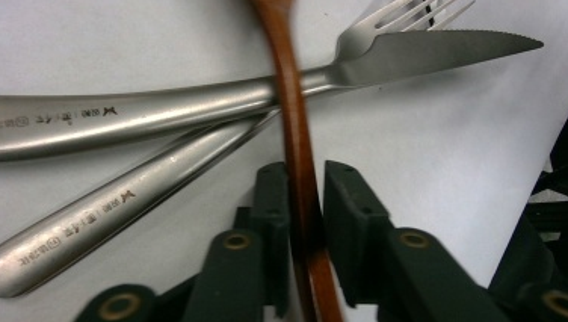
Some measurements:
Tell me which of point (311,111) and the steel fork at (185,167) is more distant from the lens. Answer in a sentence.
Between point (311,111) and the steel fork at (185,167), the object deeper in the scene is point (311,111).
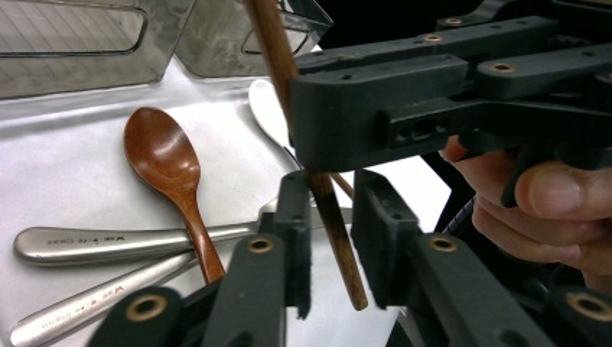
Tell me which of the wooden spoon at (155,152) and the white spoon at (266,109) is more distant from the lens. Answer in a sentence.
Between the wooden spoon at (155,152) and the white spoon at (266,109), the object deeper in the scene is the white spoon.
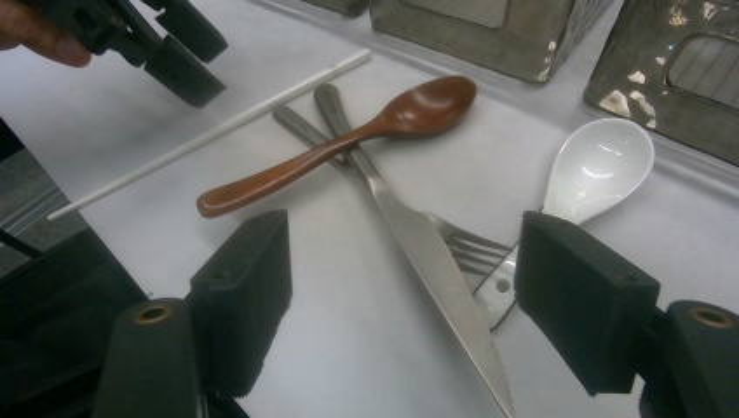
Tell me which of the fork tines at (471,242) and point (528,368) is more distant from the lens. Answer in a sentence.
Between the fork tines at (471,242) and point (528,368), the object deeper in the scene is the fork tines at (471,242).
